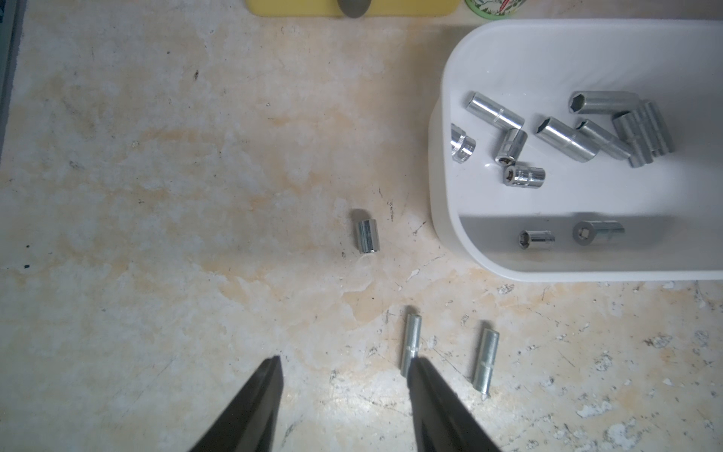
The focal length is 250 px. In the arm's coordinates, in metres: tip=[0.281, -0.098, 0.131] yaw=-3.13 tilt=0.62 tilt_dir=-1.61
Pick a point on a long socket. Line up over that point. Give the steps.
Long socket: at (412, 328)
Where the gripper would land: (347, 313)
Gap right in the image ~ 0.053 m
Gap up in the image ~ -0.011 m
Image right, in the arm's axes = (cos(yaw), sin(yaw)) = (cos(-3.13), sin(-3.13)) = (-1.000, -0.012)
Image up, in the arm's axes = (-sin(yaw), cos(yaw)) = (0.012, -1.000)
Move = gap right * image right + gap up * image up = 0.053 * (-1.000, -0.012) + (-0.011) * (0.012, -1.000) = (-0.053, 0.010) m
New position = tip + move = (0.281, -0.098) + (-0.053, 0.010) = (0.228, -0.088) m
Distance to move = sqrt((-0.053)**2 + 0.010**2) = 0.054 m
Lined up already (within 0.02 m)? 0.054 >= 0.02, so no
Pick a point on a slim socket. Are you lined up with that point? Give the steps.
Slim socket: at (483, 107)
Where the gripper would land: (347, 313)
Gap right in the image ~ 0.121 m
Gap up in the image ~ 0.167 m
Image right, in the arm's axes = (cos(yaw), sin(yaw)) = (cos(-3.13), sin(-3.13)) = (-1.000, -0.012)
Image up, in the arm's axes = (-sin(yaw), cos(yaw)) = (0.012, -1.000)
Move = gap right * image right + gap up * image up = 0.121 * (-1.000, -0.012) + 0.167 * (0.012, -1.000) = (-0.119, -0.168) m
New position = tip + move = (0.281, -0.098) + (-0.119, -0.168) = (0.162, -0.266) m
Distance to move = sqrt((-0.119)**2 + (-0.168)**2) = 0.206 m
Lined up (within 0.02 m)? 0.206 >= 0.02, so no
